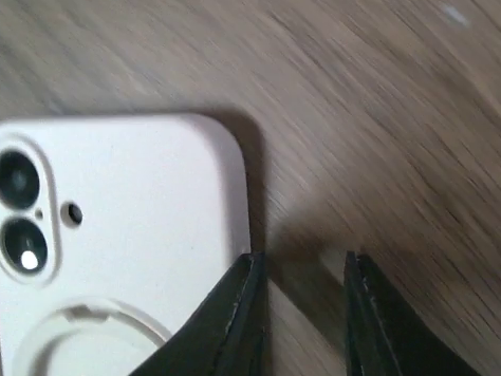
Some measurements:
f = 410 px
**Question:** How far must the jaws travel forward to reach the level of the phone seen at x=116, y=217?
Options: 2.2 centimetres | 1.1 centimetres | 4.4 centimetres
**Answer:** 1.1 centimetres

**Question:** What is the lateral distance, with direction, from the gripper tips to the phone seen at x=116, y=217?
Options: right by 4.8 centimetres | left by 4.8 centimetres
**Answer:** left by 4.8 centimetres

